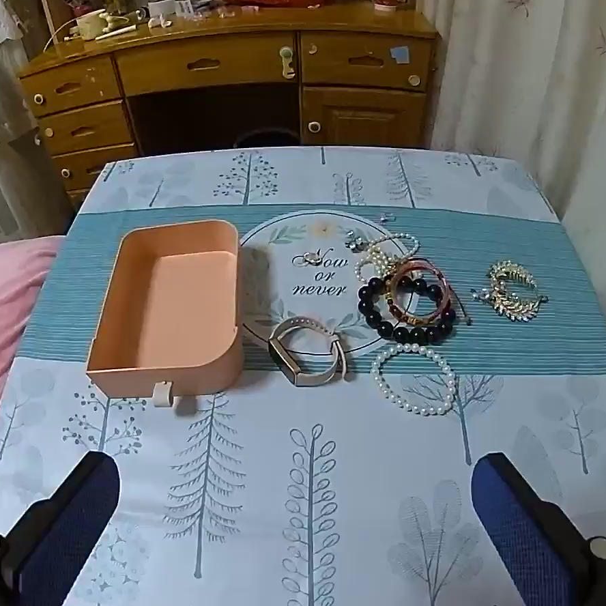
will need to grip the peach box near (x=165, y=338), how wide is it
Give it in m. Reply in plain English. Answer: The true width of the peach box near (x=165, y=338) is 0.134 metres.
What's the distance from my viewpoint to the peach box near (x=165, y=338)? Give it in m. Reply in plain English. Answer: Seen from the camera, the peach box near (x=165, y=338) lies at a depth of 0.396 metres.
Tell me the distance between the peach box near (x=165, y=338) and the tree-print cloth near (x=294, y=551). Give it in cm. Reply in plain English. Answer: Going straight from the peach box near (x=165, y=338) to the tree-print cloth near (x=294, y=551) covers 22.9 centimetres.
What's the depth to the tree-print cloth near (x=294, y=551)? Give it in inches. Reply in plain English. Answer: The tree-print cloth near (x=294, y=551) appears at a camera distance of 11.3 inches.
